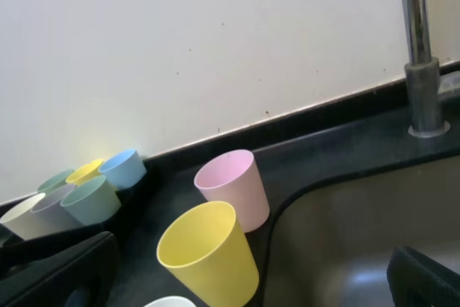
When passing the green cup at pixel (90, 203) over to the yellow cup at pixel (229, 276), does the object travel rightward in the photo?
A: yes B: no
A
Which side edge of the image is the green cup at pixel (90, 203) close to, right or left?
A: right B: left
B
